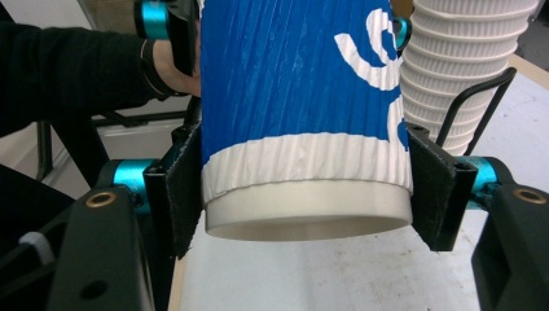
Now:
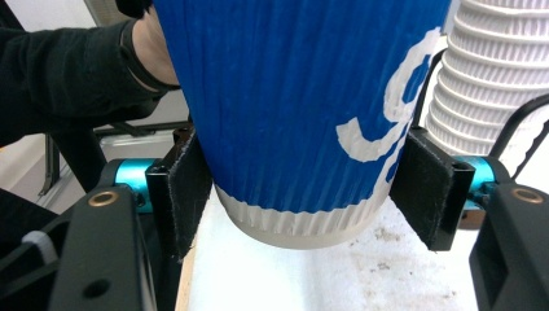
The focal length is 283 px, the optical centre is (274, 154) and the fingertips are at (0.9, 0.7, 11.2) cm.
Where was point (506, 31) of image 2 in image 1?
[446, 32]
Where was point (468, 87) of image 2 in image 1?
[421, 78]
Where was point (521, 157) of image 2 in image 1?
[469, 137]
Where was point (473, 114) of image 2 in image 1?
[426, 101]
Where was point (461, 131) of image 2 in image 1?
[418, 115]
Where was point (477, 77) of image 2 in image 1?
[427, 69]
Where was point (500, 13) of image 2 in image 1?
[441, 17]
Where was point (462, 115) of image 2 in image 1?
[418, 102]
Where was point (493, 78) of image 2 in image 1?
[439, 70]
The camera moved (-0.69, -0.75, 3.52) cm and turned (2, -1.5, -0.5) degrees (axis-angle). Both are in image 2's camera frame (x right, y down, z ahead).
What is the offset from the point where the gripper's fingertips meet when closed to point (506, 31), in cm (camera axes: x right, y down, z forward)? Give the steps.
Same point in image 1: (446, 32)
Lens distortion: small
Corrected for the turn = (446, 32) rotated by (-2, 1.5, 0.5) degrees = (455, 43)
Parallax in x = 455 - 506 = -51 px
Pixels from centre = 455 - 274 = 181 px
Depth = (focal length × move right - pixels from centre × move ahead) / parallax = (283 × (-0.69) - 181 × 3.52) / (-51) = (-195.27 - 637.12) / (-51) = -832.39 / (-51) = 16.3 cm
Right of the camera ≈ 13.5 cm
Down from the camera ≈ -7.2 cm
Offset = (right, down, depth) - fingertips = (13.5, -7.2, 16.3) - (0.9, 0.7, 11.2) = (12.6, -7.9, 5.1) cm
Would the fingertips close on that exact spot? no
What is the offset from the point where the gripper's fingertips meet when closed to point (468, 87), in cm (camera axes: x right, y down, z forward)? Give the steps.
Same point in image 1: (421, 78)
Lens distortion: small
Corrected for the turn = (421, 78) rotated by (-2, 1.5, 0.5) degrees = (430, 89)
Parallax in x = 430 - 468 = -38 px
Pixels from centre = 430 - 274 = 156 px
Depth = (focal length × move right - pixels from centre × move ahead) / parallax = (283 × (-0.69) - 156 × 3.52) / (-38) = (-195.27 - 549.12) / (-38) = -744.39 / (-38) = 19.6 cm
Right of the camera ≈ 13.6 cm
Down from the camera ≈ -4.7 cm
Offset = (right, down, depth) - fingertips = (13.6, -4.7, 19.6) - (0.9, 0.7, 11.2) = (12.7, -5.4, 8.4) cm
Would the fingertips close on that exact spot? no
